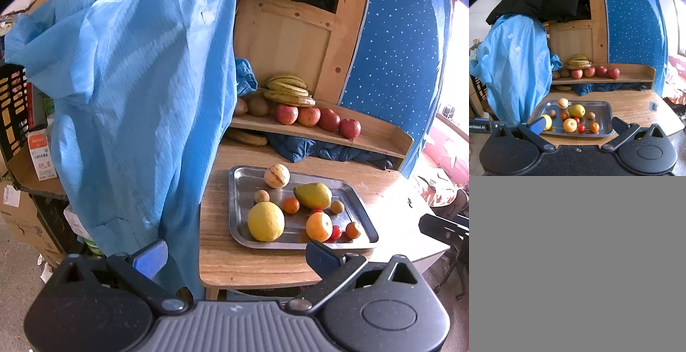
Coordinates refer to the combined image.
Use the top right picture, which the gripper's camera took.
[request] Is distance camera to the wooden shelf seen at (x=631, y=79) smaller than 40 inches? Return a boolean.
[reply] True
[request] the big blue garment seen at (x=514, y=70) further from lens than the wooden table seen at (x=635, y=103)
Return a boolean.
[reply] False
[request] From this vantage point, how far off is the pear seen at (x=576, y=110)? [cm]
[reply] 37.1 centimetres
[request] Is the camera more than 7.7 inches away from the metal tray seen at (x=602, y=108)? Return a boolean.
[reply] True
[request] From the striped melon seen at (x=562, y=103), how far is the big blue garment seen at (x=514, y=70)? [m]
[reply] 0.242 metres
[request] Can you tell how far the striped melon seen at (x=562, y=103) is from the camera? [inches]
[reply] 16.7 inches
